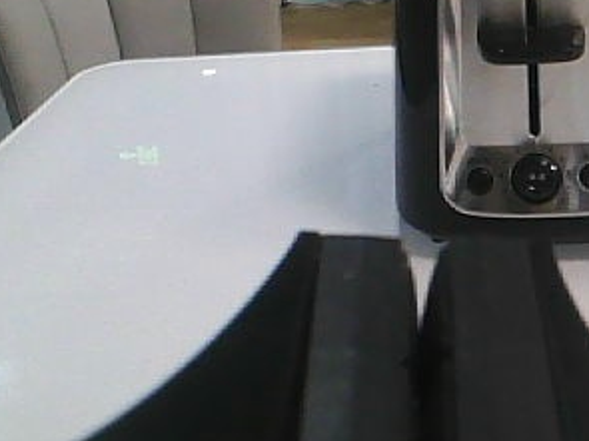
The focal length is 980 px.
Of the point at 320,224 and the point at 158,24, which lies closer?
the point at 320,224

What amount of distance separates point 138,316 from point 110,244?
0.09 m

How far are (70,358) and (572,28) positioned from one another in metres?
0.29

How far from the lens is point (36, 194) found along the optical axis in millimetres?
689

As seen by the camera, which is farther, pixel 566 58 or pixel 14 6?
pixel 14 6

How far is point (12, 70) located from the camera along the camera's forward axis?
1355mm

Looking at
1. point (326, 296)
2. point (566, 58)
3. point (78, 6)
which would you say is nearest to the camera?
point (326, 296)

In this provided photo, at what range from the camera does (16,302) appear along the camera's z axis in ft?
1.82

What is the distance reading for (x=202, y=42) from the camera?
1694mm

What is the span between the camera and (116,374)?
484 mm

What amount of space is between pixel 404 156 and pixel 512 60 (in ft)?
0.29

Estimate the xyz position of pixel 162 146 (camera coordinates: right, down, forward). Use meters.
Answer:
(-0.097, -0.055, 0.745)

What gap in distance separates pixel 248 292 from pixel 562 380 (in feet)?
1.47

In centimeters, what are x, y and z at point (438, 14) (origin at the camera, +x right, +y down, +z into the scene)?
(7.2, -10.3, 48.3)

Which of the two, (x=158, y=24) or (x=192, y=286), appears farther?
(x=158, y=24)

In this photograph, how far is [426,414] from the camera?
89mm

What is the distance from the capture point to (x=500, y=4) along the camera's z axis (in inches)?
18.90

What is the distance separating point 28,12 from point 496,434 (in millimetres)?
1390

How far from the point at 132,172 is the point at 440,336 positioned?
619mm

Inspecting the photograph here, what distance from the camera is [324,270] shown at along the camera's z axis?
0.11 meters

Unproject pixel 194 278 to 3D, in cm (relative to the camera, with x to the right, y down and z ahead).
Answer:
(-5.3, 3.0, 55.5)

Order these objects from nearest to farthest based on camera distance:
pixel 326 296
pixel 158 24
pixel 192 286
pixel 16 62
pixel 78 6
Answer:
pixel 326 296, pixel 192 286, pixel 16 62, pixel 78 6, pixel 158 24

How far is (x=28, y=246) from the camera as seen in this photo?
618mm
